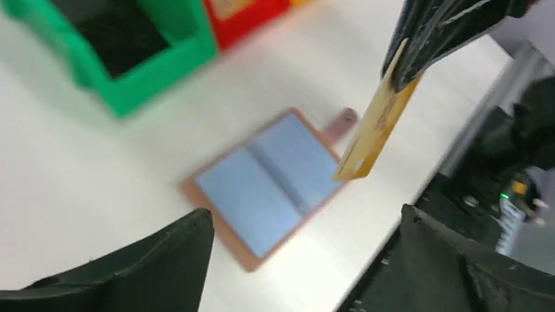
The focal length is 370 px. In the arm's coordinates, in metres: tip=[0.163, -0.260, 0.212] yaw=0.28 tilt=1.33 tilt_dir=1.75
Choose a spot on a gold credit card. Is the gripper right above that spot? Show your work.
Gold credit card: pixel (387, 103)
Where the gripper would land: (221, 280)
Error right in the picture ~ 0.051 m
Error up in the picture ~ 0.073 m
Picture right, in the arm's axes = (cos(yaw), sin(yaw)) = (cos(0.28), sin(0.28)) = (0.961, 0.276)
Picture up, in the arm's axes = (-sin(yaw), cos(yaw)) = (-0.276, 0.961)
Move = error right * picture right + error up * picture up = 0.051 * (0.961, 0.276) + 0.073 * (-0.276, 0.961) = (0.029, 0.084) m
Goal = tip + move = (0.163, -0.260) + (0.029, 0.084) = (0.192, -0.176) m
Length of the move = sqrt(0.029**2 + 0.084**2) = 0.089 m
Lined up (within 0.02 m)? 0.089 >= 0.02, so no
